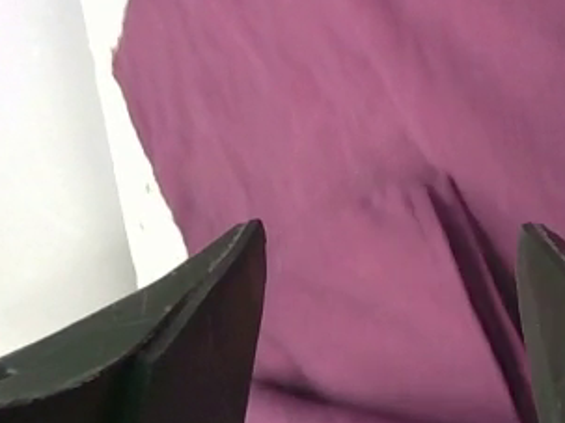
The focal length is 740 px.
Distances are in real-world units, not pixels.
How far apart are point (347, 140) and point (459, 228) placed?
0.219 feet

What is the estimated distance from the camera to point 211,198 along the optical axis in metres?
0.445

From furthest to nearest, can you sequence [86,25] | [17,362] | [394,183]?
[86,25], [394,183], [17,362]

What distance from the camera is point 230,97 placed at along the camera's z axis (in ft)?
1.204

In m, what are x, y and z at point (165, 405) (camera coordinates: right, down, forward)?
(-0.013, 0.022, 0.089)

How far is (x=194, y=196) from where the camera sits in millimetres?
472

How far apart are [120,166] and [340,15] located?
0.429 meters

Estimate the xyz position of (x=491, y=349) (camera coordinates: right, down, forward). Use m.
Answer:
(0.063, 0.042, 0.221)

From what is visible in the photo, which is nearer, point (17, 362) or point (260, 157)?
point (17, 362)

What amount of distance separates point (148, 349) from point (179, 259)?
489 millimetres

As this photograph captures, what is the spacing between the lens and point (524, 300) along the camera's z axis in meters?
0.135

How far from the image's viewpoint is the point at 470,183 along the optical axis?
0.216 metres

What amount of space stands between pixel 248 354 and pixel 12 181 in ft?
1.968

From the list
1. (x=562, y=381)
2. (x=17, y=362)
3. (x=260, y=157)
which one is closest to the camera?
(x=17, y=362)

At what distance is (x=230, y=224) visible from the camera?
0.437 metres

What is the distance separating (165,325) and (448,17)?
0.139m

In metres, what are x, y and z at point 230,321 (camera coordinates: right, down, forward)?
(-0.008, 0.017, 0.119)

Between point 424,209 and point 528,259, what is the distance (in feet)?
0.361

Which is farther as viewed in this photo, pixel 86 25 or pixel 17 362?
pixel 86 25

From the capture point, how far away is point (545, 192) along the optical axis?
7.44 inches

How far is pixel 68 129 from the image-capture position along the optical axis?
26.82 inches

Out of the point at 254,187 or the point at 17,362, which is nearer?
the point at 17,362

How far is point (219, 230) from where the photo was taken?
46.0 cm
